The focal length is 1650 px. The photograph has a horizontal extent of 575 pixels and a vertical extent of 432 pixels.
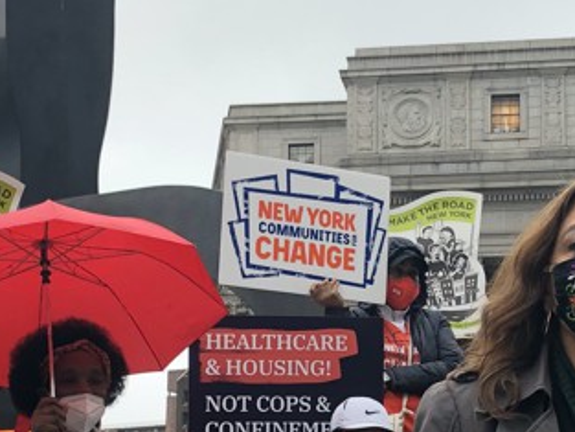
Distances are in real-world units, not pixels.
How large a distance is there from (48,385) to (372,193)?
4.60 m

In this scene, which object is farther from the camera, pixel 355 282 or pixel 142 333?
pixel 355 282

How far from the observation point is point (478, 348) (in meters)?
3.14

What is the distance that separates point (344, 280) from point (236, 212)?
779 millimetres

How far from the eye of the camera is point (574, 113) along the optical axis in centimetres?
5209

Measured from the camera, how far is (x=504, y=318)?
10.2 ft

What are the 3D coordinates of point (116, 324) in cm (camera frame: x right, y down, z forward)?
(-75, 47, 720)

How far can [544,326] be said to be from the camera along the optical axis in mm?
3151

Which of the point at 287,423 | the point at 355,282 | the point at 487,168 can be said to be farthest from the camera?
the point at 487,168

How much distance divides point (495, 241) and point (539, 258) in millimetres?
48002

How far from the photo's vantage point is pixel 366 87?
52.7m

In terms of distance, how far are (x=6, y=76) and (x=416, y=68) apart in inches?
1685

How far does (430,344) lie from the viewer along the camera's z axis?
9499mm

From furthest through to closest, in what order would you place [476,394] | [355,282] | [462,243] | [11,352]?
[462,243] → [355,282] → [11,352] → [476,394]

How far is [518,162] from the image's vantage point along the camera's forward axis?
51.2 metres

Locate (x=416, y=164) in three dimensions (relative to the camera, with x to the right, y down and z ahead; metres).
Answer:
(3.96, -1.59, 51.55)

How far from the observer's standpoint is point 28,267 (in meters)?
7.04

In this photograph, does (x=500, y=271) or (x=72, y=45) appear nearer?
(x=500, y=271)

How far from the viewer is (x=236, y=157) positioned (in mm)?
10120

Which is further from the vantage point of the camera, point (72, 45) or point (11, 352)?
point (72, 45)

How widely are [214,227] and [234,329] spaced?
2.44 meters

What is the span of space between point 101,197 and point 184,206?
0.59 metres

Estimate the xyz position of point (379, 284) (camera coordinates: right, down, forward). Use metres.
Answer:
(0.56, 0.41, 10.14)
